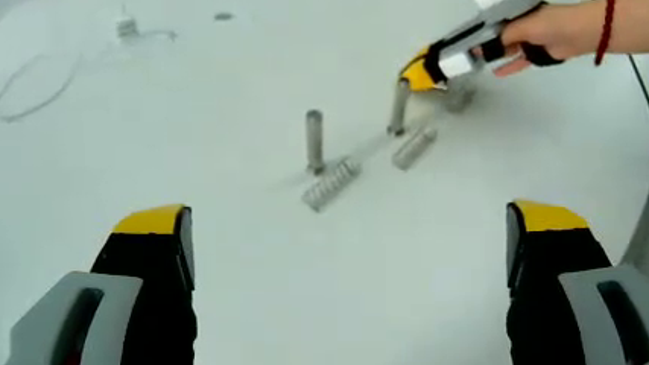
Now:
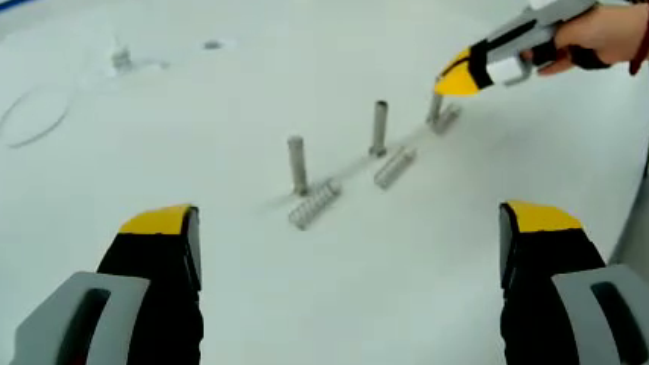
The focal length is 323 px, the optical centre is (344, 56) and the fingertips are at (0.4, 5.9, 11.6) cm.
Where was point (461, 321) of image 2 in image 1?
[470, 311]
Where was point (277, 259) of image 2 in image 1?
[290, 243]
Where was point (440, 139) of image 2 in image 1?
[459, 120]
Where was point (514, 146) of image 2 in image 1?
[533, 132]
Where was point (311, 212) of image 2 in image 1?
[326, 193]
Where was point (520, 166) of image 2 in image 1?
[539, 153]
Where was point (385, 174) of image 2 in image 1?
[404, 154]
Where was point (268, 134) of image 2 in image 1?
[280, 110]
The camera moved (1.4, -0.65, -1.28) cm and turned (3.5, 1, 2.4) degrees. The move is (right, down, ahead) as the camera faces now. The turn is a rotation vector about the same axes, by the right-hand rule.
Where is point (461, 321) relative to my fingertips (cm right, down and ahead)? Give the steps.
Match in image 1: (470, 311)
Lens distortion: too large to triangulate
Estimated depth ≈ 14.5 cm
Right of the camera ≈ 7.5 cm
Down from the camera ≈ 17.1 cm
From the fingertips = (right, down, depth) - fingertips = (7.5, 17.1, 14.5) - (0.4, 5.9, 11.6) = (7.1, 11.2, 2.9) cm
Is that point where the fingertips would close? no
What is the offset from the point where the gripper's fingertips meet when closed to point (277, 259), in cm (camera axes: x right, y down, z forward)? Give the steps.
Match in image 1: (290, 243)
Lens distortion: too large to triangulate
Estimated depth ≈ 19.6 cm
Right of the camera ≈ -4.9 cm
Down from the camera ≈ 14.6 cm
From the fingertips = (right, down, depth) - fingertips = (-4.9, 14.6, 19.6) - (0.4, 5.9, 11.6) = (-5.3, 8.7, 8.0) cm
Is that point where the fingertips would close? no
